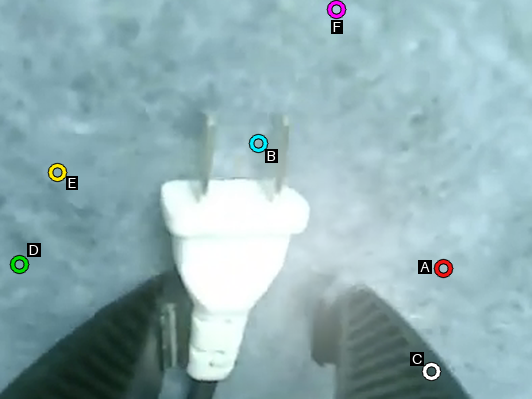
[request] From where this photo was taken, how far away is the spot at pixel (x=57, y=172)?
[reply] 4.6 inches
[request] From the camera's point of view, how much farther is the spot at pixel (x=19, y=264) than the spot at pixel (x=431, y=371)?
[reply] 1.0 inches
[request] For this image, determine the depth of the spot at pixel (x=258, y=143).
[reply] 4.7 inches
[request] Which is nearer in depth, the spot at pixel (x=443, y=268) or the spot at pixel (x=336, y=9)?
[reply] The spot at pixel (x=336, y=9)
